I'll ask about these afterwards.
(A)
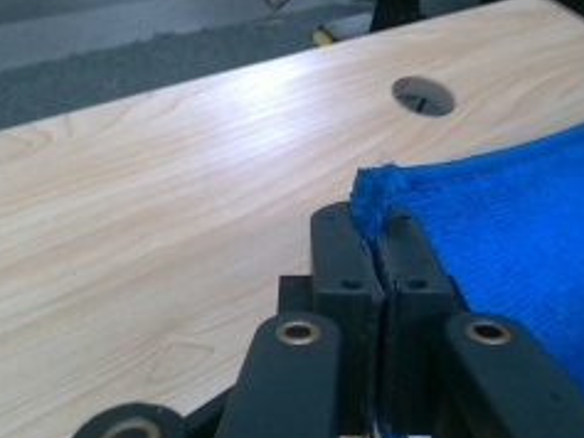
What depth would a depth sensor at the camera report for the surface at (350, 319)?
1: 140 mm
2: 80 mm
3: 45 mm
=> 2
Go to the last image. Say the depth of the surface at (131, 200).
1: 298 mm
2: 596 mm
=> 1
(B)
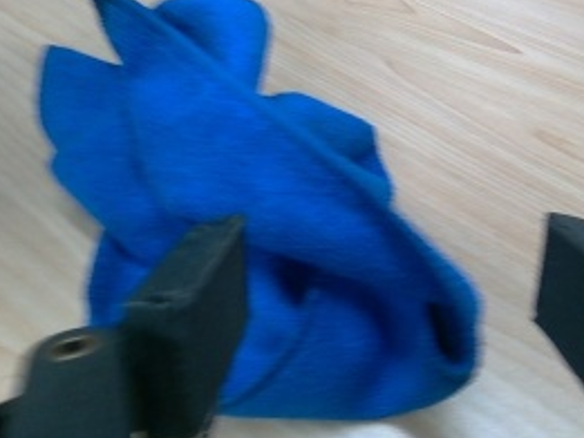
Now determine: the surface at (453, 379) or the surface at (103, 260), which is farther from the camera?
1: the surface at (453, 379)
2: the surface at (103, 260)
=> 2
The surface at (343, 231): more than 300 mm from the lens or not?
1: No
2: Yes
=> 1
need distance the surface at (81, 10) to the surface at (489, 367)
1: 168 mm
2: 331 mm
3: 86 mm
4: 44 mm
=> 2
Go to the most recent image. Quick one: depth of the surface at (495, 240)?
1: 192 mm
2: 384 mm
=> 1
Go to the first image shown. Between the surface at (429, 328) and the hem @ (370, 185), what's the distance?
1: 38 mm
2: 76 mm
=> 1
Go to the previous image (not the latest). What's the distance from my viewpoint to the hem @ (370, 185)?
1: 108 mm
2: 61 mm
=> 1
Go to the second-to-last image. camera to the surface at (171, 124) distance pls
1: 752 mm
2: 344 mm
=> 2
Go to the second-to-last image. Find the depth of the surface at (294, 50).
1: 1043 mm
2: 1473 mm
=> 2
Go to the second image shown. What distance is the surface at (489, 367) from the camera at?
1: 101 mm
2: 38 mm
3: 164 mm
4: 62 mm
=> 3
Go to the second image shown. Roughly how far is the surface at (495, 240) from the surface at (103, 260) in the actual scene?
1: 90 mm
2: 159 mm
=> 2
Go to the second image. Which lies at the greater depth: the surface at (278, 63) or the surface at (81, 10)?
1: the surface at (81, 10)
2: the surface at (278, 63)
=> 1
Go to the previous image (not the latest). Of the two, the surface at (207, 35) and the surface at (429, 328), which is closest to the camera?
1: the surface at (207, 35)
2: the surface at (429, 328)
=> 2
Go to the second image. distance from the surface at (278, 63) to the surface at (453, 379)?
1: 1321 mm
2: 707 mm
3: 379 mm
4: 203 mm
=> 4
